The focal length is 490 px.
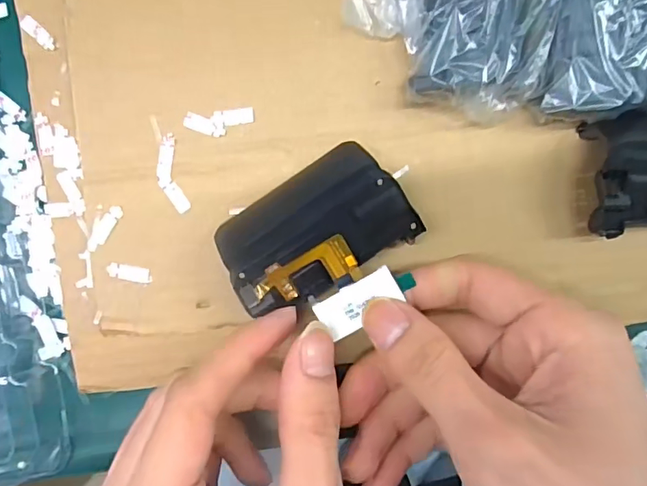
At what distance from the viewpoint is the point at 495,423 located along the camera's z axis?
0.459 ft

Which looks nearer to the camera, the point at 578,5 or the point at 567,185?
the point at 578,5

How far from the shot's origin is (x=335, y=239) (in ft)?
0.58

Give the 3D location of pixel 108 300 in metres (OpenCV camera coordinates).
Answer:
(-0.090, 0.024, 0.202)

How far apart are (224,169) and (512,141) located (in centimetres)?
11.8

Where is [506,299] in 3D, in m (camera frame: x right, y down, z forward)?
(0.062, 0.019, 0.169)

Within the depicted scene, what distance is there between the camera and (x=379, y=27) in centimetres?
19.6

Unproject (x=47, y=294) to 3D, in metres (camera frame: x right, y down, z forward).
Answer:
(-0.119, 0.022, 0.209)

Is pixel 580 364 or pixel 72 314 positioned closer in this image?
pixel 580 364

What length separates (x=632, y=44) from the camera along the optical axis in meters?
0.18

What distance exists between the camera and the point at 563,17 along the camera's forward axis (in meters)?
0.18

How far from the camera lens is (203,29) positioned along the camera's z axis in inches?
7.86

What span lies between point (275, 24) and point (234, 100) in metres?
0.04

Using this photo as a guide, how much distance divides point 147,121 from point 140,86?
15mm

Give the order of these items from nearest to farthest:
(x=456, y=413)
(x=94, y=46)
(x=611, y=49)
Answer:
(x=456, y=413), (x=611, y=49), (x=94, y=46)

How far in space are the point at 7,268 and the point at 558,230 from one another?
0.23 metres

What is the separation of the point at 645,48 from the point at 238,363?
0.18 metres

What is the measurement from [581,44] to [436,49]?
0.05 m

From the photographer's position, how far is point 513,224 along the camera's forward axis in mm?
203

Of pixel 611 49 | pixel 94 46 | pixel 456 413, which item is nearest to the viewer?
pixel 456 413

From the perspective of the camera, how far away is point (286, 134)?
201 millimetres

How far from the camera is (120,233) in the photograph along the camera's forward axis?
0.662 feet

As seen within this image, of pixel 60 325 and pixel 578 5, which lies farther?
pixel 60 325
